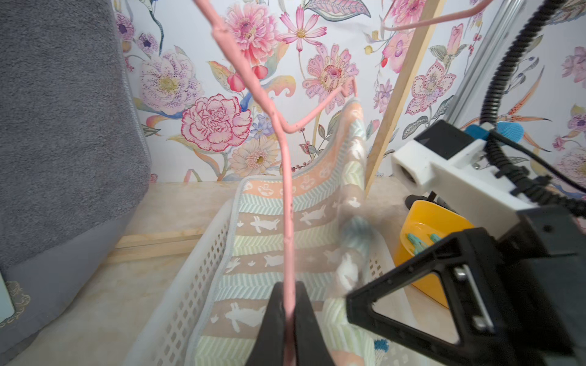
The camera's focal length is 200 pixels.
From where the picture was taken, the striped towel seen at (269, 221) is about 30.7 cm away.
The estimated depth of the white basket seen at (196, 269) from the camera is 23.6 cm.
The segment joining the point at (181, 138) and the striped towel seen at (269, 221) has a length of 31.8 cm.
